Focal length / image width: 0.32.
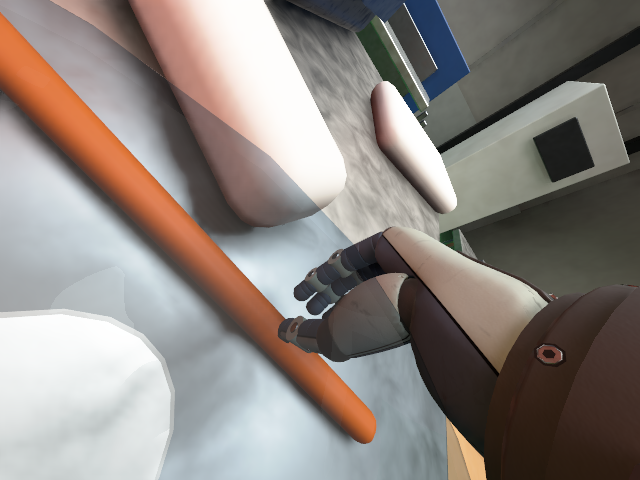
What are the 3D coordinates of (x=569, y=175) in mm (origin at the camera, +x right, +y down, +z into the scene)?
(2785, -720, 2586)

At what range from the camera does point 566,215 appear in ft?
12.489

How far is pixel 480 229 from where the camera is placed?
4.879 meters

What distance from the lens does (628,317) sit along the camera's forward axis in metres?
0.034

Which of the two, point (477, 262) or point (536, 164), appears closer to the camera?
point (477, 262)

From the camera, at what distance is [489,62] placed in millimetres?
3600

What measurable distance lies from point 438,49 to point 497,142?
1.267 metres

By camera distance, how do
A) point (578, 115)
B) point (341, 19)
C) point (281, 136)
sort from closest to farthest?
point (281, 136) → point (341, 19) → point (578, 115)

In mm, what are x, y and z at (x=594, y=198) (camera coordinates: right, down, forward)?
(4413, -667, 3724)

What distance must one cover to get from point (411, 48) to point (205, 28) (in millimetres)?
3506

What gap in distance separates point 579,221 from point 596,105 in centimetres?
209.9

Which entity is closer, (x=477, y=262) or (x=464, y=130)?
(x=477, y=262)

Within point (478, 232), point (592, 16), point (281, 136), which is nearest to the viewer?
point (281, 136)

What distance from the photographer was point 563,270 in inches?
124.04

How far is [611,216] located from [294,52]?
16.823 ft

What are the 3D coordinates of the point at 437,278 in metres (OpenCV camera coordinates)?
(0.035, 0.012, 0.070)

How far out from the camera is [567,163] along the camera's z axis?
2536 mm

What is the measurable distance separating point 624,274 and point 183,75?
444.2 cm

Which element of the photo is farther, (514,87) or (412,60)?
(514,87)

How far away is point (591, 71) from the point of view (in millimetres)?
3279

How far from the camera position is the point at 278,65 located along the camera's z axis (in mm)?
167

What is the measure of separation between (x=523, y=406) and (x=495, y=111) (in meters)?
5.299

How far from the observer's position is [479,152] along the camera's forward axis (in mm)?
2837
